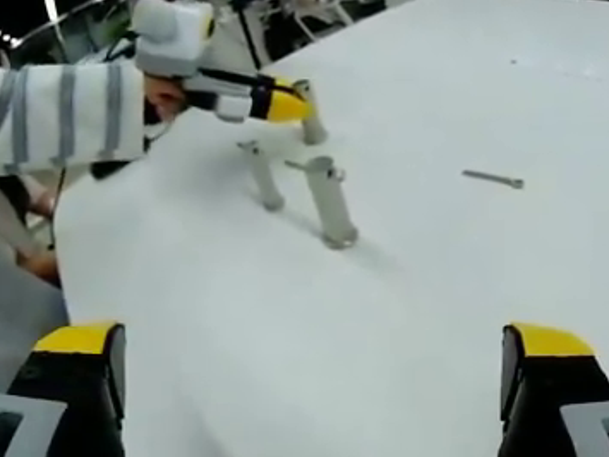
| the spot at [213, 172] range from camera (centimetres) | 40.2 |
| the spot at [589, 35] camera depth (centimetres) | 41.6 |
| the spot at [362, 255] depth (from camera) (centimetres) | 24.7 |
| the spot at [241, 327] camera range (centimetres) | 23.0 |
| the spot at [0, 109] depth (from camera) (centimetres) | 23.6 |
| sensor-to-spot at [45, 148] distance (centimetres) | 27.7 |
